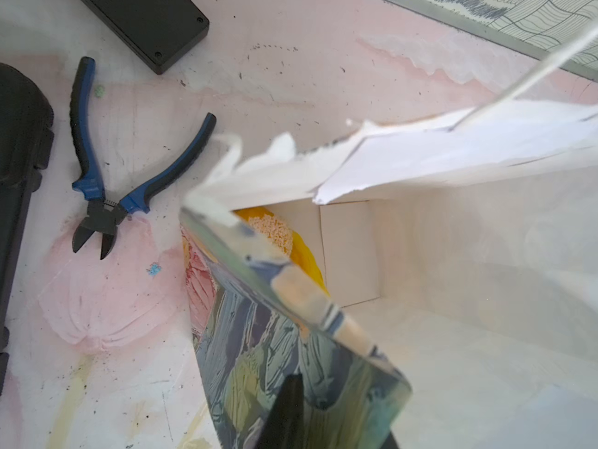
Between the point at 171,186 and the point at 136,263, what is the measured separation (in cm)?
6.9

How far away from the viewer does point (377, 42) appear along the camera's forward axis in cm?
38.9

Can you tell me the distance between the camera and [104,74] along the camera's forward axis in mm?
282

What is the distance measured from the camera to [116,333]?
27.4cm

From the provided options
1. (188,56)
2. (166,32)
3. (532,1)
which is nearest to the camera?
(166,32)

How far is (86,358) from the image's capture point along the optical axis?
0.266 m

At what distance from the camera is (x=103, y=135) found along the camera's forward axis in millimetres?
279

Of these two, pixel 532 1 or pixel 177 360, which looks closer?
pixel 177 360

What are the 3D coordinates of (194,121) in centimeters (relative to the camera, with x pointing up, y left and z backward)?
(9.3, 9.9, -30.5)

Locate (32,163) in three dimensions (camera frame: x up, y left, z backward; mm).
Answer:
(40, 183, -231)

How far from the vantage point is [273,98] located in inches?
13.20

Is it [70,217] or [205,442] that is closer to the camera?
[70,217]

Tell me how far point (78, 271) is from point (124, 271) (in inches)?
1.23

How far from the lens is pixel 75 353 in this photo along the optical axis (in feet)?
0.863

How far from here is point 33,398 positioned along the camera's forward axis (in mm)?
253

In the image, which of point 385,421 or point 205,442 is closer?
point 385,421

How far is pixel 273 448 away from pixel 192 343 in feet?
0.808

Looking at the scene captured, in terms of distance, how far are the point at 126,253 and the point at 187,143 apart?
0.106 meters

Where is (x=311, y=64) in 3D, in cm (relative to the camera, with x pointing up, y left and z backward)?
(17.3, -1.6, -35.4)

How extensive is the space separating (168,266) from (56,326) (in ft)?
0.285

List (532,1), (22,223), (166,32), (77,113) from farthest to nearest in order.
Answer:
(532,1)
(166,32)
(77,113)
(22,223)

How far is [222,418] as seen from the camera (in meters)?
0.133

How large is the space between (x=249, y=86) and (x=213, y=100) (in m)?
0.040
